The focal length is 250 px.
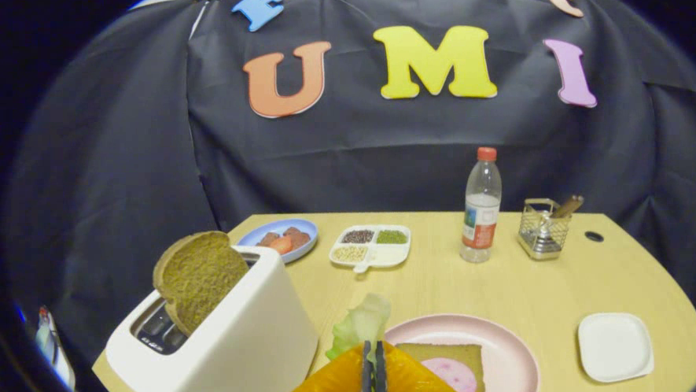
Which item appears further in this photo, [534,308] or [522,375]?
[534,308]

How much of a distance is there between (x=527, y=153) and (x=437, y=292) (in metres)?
0.628

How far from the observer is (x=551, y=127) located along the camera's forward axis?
0.599 meters

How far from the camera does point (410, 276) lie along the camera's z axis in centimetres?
41.2

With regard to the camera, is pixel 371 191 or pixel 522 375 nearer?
pixel 522 375

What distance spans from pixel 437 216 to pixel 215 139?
81.7 cm

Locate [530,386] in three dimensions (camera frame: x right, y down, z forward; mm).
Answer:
(184, 220, 132)

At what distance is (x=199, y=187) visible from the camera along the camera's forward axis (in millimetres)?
844

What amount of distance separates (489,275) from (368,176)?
1.696ft

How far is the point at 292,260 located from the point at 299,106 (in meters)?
0.560

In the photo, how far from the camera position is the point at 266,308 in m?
0.193

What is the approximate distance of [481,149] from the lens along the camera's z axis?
1.218 feet

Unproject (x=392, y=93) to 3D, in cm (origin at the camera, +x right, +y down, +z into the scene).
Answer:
(12.4, -37.0, 71.8)

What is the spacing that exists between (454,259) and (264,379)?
0.409 meters

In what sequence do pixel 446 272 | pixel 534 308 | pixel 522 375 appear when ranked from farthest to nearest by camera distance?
pixel 446 272 → pixel 534 308 → pixel 522 375

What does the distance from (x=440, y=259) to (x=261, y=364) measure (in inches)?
15.44

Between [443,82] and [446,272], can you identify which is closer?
[446,272]

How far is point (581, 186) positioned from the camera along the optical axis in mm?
617

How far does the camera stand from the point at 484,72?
24.36 inches

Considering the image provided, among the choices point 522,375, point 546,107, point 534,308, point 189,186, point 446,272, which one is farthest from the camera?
point 189,186

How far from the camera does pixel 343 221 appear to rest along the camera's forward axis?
2.295ft

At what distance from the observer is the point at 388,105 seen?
73.2 cm

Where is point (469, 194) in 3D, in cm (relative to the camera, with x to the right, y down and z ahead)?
(20.7, -0.8, 40.1)
